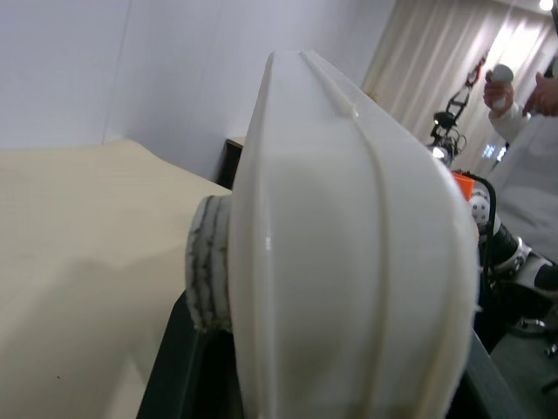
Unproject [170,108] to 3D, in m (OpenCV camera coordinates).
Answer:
(-0.273, -0.258, 0.863)

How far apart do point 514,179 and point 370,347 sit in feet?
3.52

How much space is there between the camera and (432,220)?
0.06m

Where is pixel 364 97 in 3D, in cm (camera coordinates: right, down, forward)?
(2.0, -2.7, 8.2)

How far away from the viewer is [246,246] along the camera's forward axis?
0.06m

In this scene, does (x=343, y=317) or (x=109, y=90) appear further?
(x=109, y=90)

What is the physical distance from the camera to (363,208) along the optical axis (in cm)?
6.2

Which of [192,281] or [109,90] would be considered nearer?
[192,281]

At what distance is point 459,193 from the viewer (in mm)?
67

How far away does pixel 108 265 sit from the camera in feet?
1.24

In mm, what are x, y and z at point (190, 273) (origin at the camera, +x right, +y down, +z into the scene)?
(-16, 11, 62)

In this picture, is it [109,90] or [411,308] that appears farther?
[109,90]

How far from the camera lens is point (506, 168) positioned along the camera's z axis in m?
0.95

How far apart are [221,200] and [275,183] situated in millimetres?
13

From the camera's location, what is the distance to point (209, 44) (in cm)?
87.4

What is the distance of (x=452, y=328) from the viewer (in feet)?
0.20

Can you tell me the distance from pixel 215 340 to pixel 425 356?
0.128ft

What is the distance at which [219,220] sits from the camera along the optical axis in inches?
2.59

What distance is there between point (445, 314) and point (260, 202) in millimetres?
38
